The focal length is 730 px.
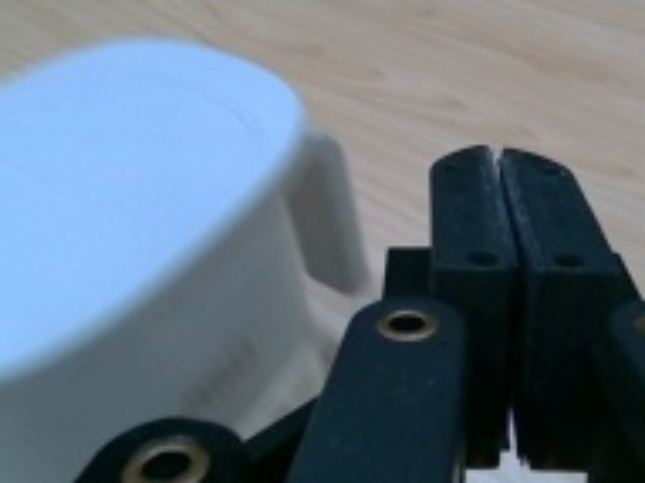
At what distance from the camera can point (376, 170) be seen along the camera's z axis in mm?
304

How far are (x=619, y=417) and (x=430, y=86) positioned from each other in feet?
0.965

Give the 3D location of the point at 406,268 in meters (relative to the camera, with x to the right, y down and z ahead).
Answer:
(0.011, 0.003, 0.090)

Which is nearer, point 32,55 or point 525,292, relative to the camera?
point 525,292

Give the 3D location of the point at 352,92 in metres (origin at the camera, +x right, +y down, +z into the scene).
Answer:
(0.015, -0.071, 0.347)

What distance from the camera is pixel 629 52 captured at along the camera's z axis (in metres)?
0.344

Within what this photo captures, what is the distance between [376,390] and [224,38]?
0.361m

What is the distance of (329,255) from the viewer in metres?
0.215

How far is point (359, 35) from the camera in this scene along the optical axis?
1.263ft

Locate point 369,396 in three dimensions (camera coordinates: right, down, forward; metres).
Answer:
(0.004, 0.013, 0.063)

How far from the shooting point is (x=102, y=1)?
0.450m

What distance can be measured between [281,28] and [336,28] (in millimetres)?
30

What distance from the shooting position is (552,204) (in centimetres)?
8.8

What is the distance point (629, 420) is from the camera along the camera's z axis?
0.206 feet

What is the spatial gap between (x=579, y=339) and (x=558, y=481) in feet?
0.462

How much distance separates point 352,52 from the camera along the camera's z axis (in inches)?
14.73

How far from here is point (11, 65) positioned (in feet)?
1.325

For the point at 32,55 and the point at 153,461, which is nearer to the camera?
the point at 153,461

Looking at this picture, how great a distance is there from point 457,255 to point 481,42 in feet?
1.030

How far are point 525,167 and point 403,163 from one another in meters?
0.204
